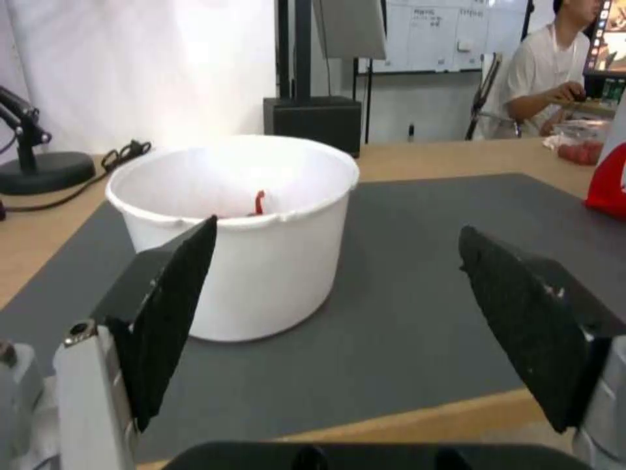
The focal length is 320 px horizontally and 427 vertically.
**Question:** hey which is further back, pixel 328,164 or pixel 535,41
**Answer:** pixel 535,41

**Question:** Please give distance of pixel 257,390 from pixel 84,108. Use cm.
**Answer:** 76

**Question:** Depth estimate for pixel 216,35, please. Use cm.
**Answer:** 74

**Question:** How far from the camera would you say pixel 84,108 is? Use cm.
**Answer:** 73

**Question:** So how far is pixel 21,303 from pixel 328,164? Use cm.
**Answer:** 33

